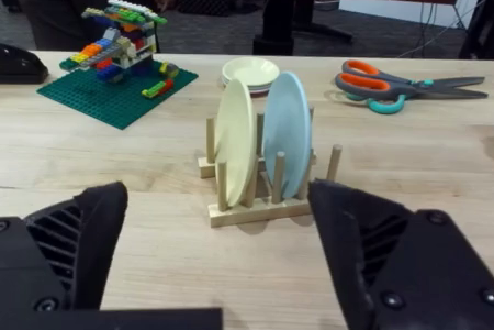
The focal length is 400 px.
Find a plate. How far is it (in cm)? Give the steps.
Position in the image: (288, 116)
Edge pixels: (286, 72), (286, 197)
Size in the image = 197 - 72 = 125 px
True size ~ 11.1 cm
Distance from the camera = focal length * true size / size in the image = 400 * 11.1 / 125 = 35.5 cm
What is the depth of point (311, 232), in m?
0.364
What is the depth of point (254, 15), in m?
3.133
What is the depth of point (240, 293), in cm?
31.8
